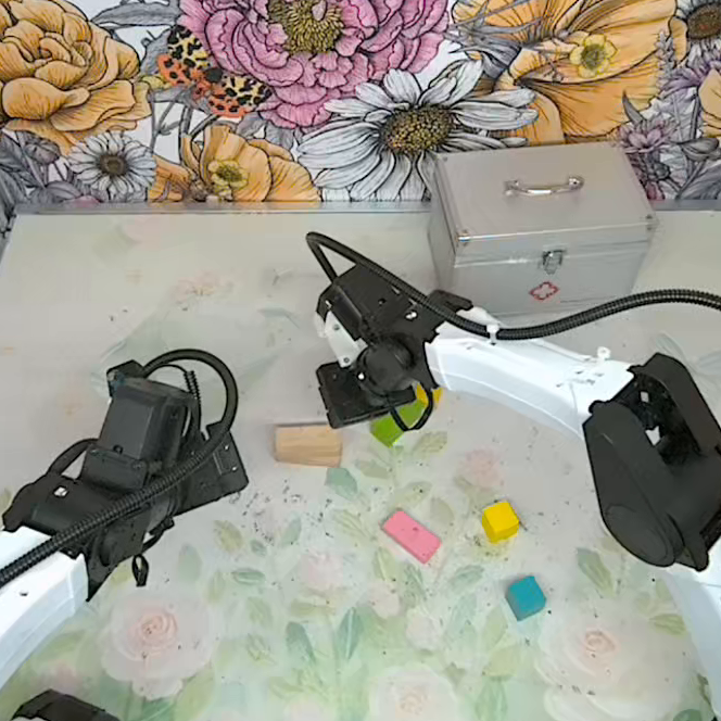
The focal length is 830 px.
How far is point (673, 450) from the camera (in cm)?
60.7
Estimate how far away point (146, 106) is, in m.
1.139
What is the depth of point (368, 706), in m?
0.806
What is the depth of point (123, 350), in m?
1.080
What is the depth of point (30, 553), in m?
0.529
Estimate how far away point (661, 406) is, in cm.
62.6
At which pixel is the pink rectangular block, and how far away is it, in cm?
(421, 543), 90.5 cm
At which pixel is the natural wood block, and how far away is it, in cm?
(290, 443), 94.9 cm
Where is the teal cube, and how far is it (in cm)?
(523, 595), 87.6 cm
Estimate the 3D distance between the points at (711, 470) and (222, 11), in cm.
77.3
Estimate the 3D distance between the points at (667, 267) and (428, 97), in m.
0.402
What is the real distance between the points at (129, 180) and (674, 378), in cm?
89.7
